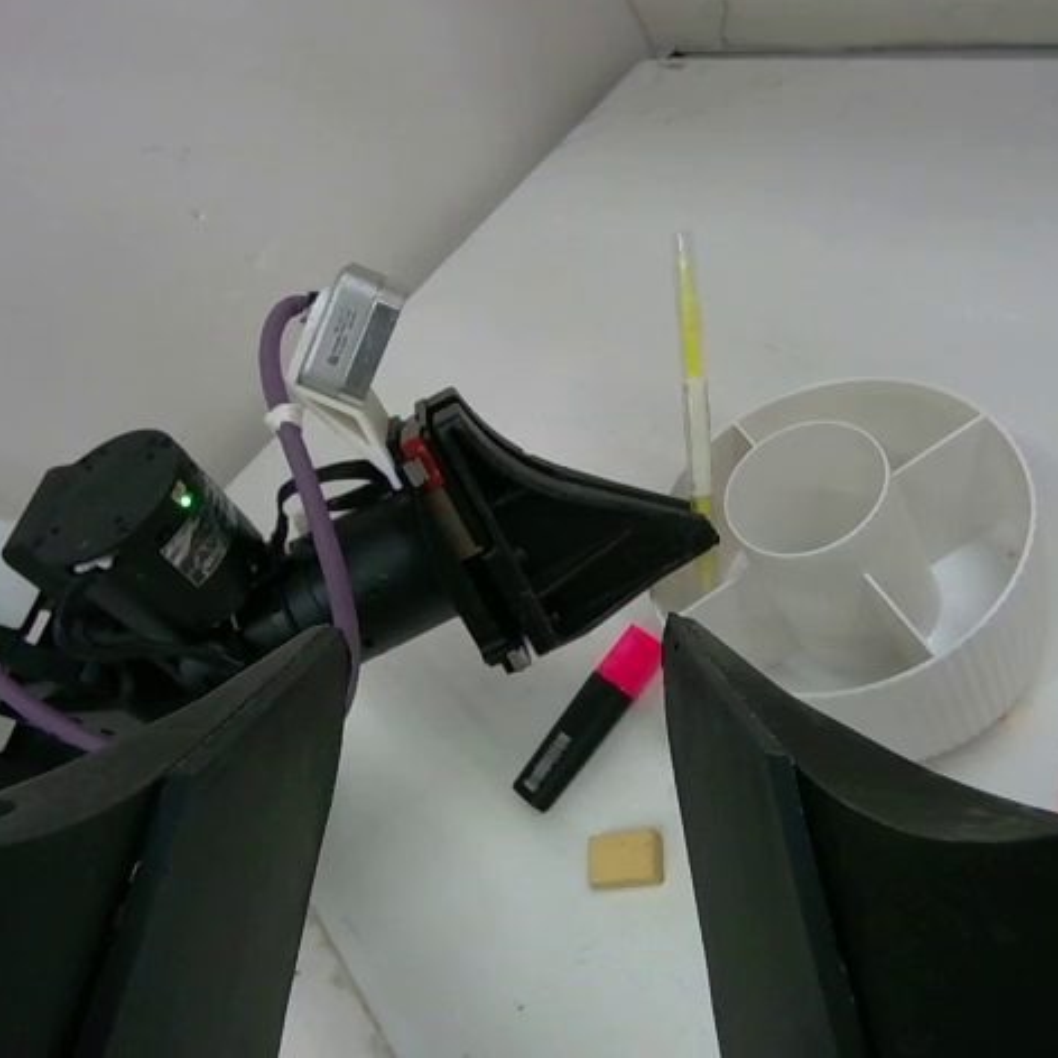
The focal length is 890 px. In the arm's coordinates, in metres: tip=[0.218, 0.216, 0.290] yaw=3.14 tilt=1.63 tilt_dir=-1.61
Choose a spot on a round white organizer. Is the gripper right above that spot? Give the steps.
Round white organizer: at (877, 559)
Going straight down, the gripper lands at: (880, 1026)
Gap right in the image ≈ 0.057 m
Gap up in the image ≈ 0.120 m
Image right, in the arm's axes = (cos(yaw), sin(yaw)) = (cos(3.14), sin(3.14)) = (-1.000, 0.002)
Image up, in the arm's axes = (-sin(yaw), cos(yaw)) = (-0.002, -1.000)
Move = gap right × image right + gap up × image up = 0.057 × (-1.000, 0.002) + 0.120 × (-0.002, -1.000) = (-0.057, -0.120) m
New position = tip + move = (0.218, 0.216) + (-0.057, -0.120) = (0.161, 0.096) m
Distance to move = √((-0.057)² + (-0.120)²) = 0.133 m
Lined up (within 0.02 m)? 0.133 ≥ 0.02, so no
